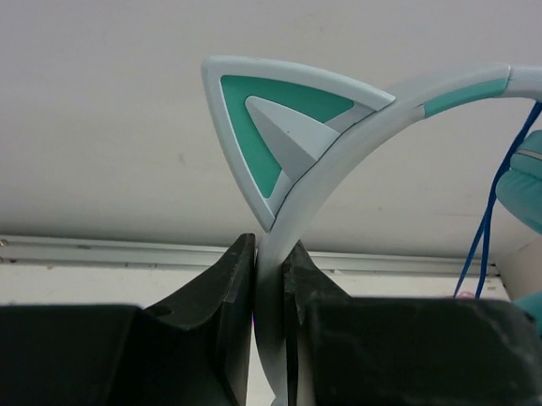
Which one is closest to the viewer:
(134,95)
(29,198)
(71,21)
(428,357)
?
(428,357)

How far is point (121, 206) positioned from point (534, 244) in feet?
3.220

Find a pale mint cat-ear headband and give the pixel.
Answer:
(355, 136)

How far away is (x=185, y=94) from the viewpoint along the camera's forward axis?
0.451m

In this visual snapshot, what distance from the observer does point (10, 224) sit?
0.614 meters

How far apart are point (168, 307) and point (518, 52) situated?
0.542 m

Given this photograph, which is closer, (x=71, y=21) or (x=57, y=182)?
(x=71, y=21)

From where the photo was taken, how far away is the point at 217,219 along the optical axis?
679mm

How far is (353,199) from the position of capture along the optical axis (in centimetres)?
68.1

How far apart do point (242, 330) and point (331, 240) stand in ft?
2.327

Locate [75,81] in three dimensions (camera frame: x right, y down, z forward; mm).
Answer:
(-222, -138, 418)

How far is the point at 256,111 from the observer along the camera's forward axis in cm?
10.4

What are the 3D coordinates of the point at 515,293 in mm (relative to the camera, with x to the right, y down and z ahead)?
(659, 245, 958)

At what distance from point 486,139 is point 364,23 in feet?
1.074

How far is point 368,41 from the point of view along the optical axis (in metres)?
0.413

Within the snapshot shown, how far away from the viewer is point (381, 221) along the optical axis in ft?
2.489

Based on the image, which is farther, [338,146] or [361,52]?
[361,52]

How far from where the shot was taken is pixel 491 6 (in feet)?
1.285
